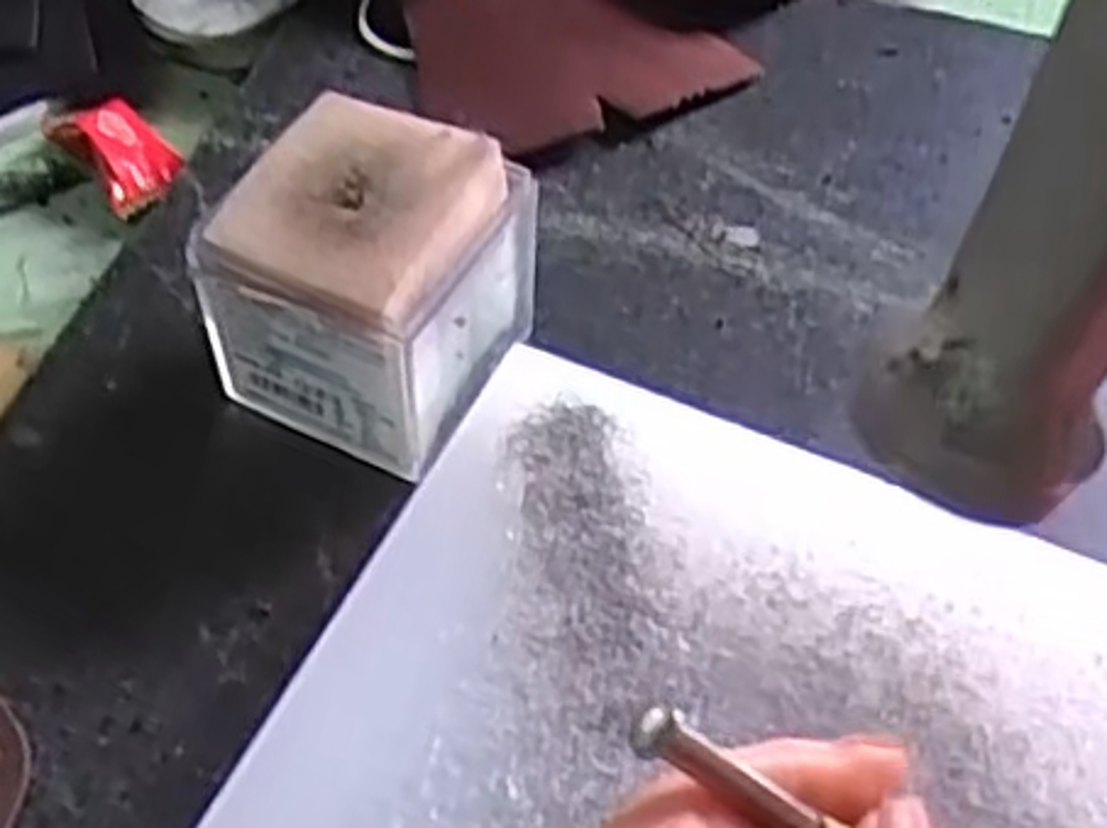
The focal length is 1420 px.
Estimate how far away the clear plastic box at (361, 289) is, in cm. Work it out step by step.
Edge pixels: (479, 134), (267, 420)
Physical span ≈ 8.0 cm
Span in the image = √((479 − 267)² + (420 − 134)²) = 356 px
Depth = focal length × physical span / span in the image = 1420 × 8.0 / 356 = 31.9 cm
